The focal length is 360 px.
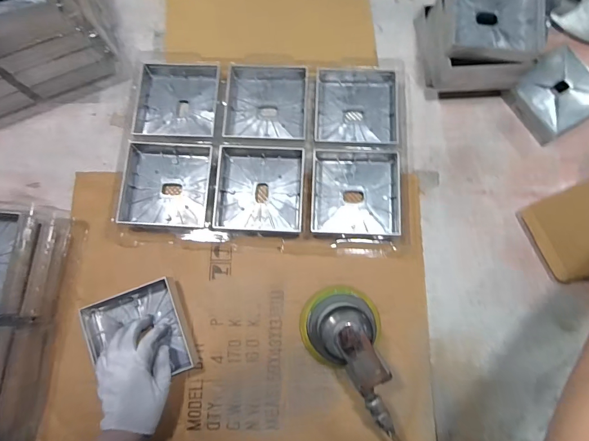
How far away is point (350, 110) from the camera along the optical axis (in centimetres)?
63.0

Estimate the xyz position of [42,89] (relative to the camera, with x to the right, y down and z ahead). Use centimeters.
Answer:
(-43.6, -22.8, 62.8)

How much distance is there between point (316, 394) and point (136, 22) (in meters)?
0.736

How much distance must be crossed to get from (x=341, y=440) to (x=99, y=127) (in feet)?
2.135

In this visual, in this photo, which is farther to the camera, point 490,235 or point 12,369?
point 490,235

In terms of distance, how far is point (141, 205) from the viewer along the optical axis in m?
0.593

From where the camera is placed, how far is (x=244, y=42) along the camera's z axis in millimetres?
684

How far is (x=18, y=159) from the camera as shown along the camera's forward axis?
0.635m

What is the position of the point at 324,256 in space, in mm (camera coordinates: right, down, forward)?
(47, 57, 572)

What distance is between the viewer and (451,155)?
62.1 cm

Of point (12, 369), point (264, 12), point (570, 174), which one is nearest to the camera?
point (12, 369)

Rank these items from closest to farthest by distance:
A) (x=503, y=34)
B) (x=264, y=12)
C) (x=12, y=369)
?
1. (x=12, y=369)
2. (x=503, y=34)
3. (x=264, y=12)

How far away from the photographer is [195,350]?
21.50 inches

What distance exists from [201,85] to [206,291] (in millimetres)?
362

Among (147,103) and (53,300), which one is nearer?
(53,300)

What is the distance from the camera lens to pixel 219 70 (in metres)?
0.620

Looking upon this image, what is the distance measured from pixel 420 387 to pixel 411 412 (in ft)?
0.120

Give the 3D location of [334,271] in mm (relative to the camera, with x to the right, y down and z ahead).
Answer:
(62, 81, 570)

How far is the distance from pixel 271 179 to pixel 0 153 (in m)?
0.484

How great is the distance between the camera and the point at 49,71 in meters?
0.606

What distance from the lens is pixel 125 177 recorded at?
58.1 centimetres

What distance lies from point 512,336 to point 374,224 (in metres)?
0.267

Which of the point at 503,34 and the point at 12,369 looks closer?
the point at 12,369
